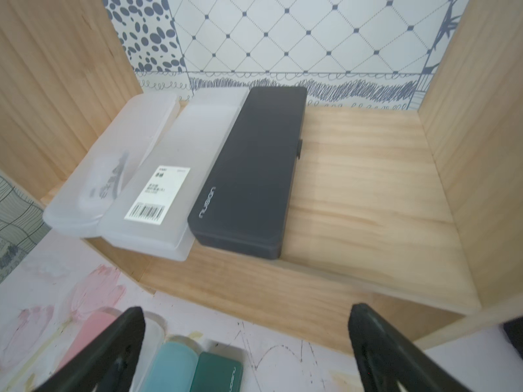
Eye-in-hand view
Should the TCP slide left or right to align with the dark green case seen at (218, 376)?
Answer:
Left
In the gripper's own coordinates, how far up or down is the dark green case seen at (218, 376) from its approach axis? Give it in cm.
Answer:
28.7 centimeters down
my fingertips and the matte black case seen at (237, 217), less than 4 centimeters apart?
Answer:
Nope
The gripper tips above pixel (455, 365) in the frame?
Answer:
Yep
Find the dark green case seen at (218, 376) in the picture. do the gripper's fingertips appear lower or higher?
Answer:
Higher
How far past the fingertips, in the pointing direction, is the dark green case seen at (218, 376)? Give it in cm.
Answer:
11.4 centimeters
